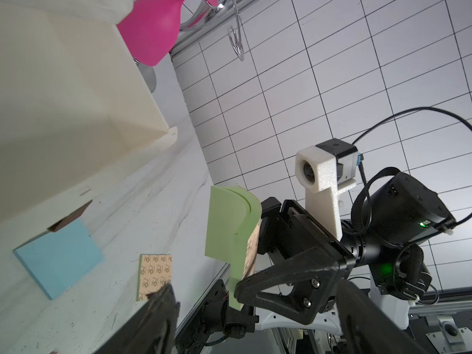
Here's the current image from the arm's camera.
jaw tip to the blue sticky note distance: 34.2 centimeters
